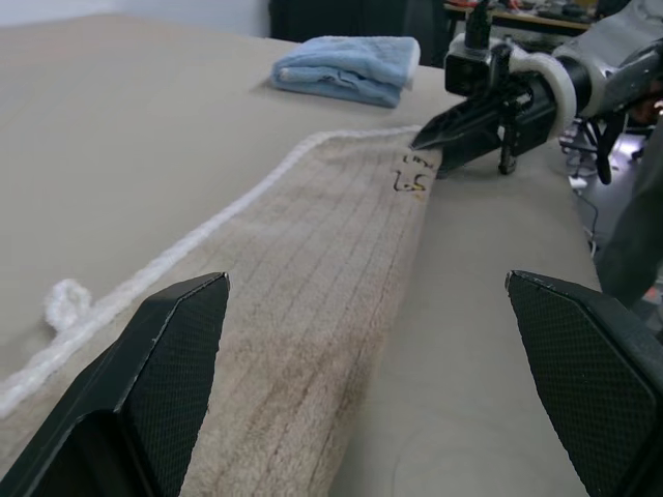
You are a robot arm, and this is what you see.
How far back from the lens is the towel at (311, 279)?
190 mm.
